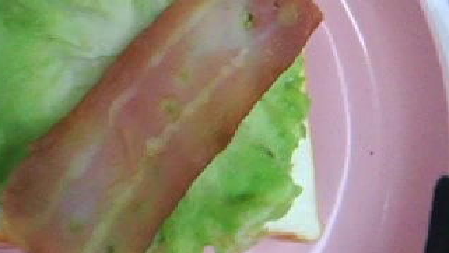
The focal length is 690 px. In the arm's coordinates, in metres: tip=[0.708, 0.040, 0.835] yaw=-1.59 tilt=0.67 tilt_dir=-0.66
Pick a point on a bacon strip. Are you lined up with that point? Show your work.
Bacon strip: pixel (87, 203)
Spot straight below the gripper: (49, 200)
Error right in the picture ≈ 0.011 m
Error up in the picture ≈ -0.001 m
Picture right, in the arm's axes = (cos(yaw), sin(yaw)) = (cos(-1.59), sin(-1.59)) = (-0.019, -1.000)
Picture up, in the arm's axes = (-sin(yaw), cos(yaw)) = (1.000, -0.019)
Move = error right × picture right + error up × picture up = 0.011 × (-0.019, -1.000) + (-0.001) × (1.000, -0.019) = (-0.001, -0.011) m
New position = tip + move = (0.708, 0.040) + (-0.001, -0.011) = (0.707, 0.029) m
Length of the move = √((-0.001)² + (-0.011)²) = 0.011 m
Lined up (within 0.02 m)? 0.011 < 0.02, so yes
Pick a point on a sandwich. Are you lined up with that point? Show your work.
Sandwich: pixel (37, 74)
Spot straight below the gripper: (49, 200)
Error right in the picture ≈ -0.004 m
Error up in the picture ≈ 0.036 m
Picture right, in the arm's axes = (cos(yaw), sin(yaw)) = (cos(-1.59), sin(-1.59)) = (-0.019, -1.000)
Picture up, in the arm's axes = (-sin(yaw), cos(yaw)) = (1.000, -0.019)
Move = error right × picture right + error up × picture up = -0.004 × (-0.019, -1.000) + 0.036 × (1.000, -0.019) = (0.036, 0.003) m
New position = tip + move = (0.708, 0.040) + (0.036, 0.003) = (0.744, 0.043) m
Length of the move = √(0.036² + 0.003²) = 0.036 m
Lined up (within 0.02 m)? 0.036 ≥ 0.02, so no
